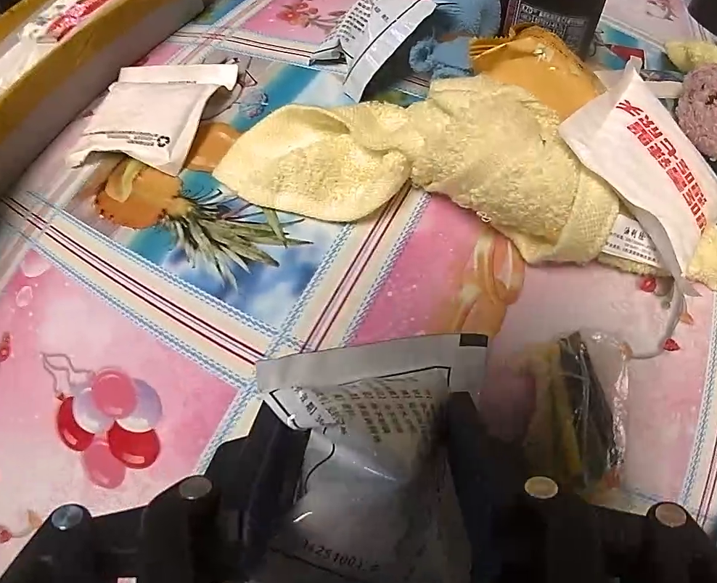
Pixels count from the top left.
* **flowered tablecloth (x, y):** <104, 348>
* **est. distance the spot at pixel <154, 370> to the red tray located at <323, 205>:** not in frame
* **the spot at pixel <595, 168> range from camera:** 4.8 inches
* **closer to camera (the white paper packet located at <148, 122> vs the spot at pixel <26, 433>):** the spot at pixel <26, 433>
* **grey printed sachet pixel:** <374, 470>
